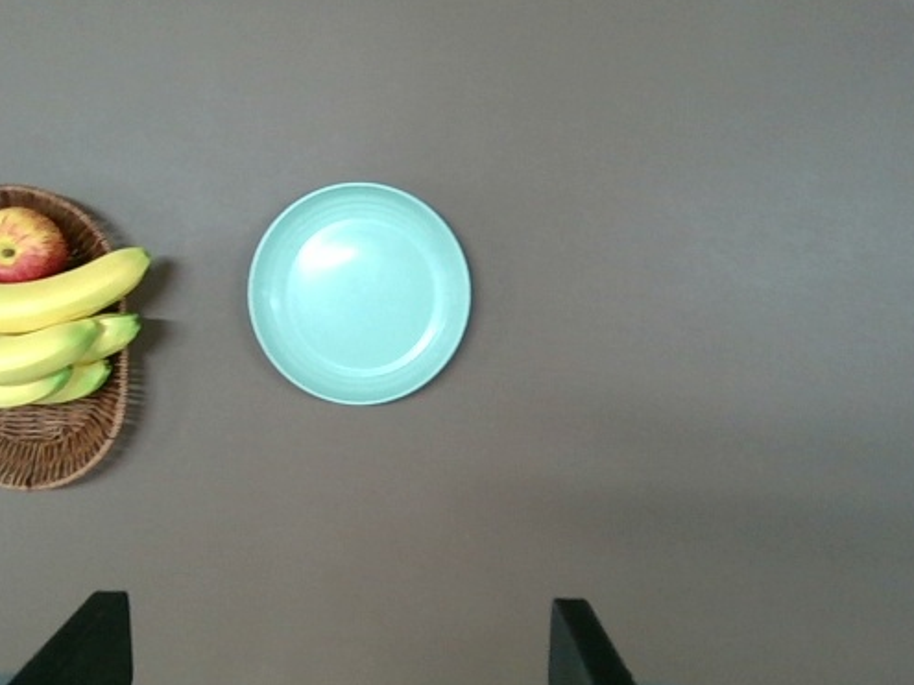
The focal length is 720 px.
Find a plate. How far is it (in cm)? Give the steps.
Location: (357, 276)
Edge pixels: (248, 293), (469, 293)
Span in pixels = 469 - 248 = 221 px
Real span ≈ 20.1 cm
Distance = focal length * real span / span in pixels = 720 * 20.1 / 221 = 65.5 cm
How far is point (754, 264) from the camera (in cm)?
65.3
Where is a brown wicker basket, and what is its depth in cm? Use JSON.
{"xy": [24, 447], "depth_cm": 69.0}
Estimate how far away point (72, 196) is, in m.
0.672
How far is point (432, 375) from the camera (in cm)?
64.9
